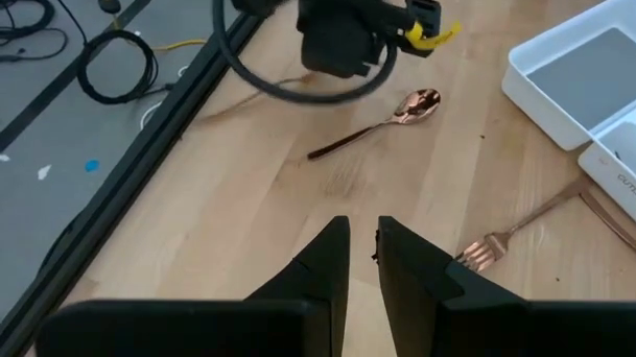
If you use the fork located at (488, 248) as a reference, is the white tray located at (586, 79) on the left or the right in the photo? right
In which horizontal direction in the image should the gripper be moved to line up with the spoon located at (419, 105)? right
Image-space vertical direction of the spoon located at (419, 105) relative to the fork located at (488, 248): up or down? up
